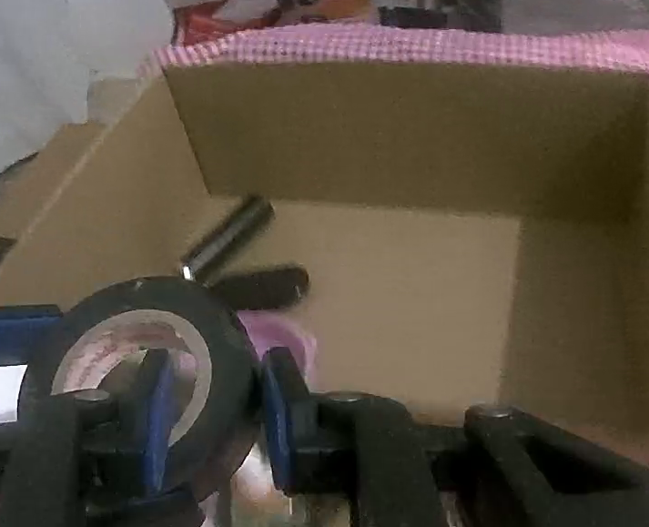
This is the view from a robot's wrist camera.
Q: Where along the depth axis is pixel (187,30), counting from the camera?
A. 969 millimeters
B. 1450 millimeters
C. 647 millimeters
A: B. 1450 millimeters
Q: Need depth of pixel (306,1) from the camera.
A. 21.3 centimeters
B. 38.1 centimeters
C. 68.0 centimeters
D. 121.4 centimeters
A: D. 121.4 centimeters
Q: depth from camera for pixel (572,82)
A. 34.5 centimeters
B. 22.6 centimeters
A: A. 34.5 centimeters
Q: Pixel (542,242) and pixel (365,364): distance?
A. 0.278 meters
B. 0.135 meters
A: B. 0.135 meters
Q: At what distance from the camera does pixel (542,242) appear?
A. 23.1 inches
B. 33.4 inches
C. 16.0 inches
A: C. 16.0 inches
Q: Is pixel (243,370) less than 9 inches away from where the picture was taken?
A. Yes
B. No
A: A. Yes
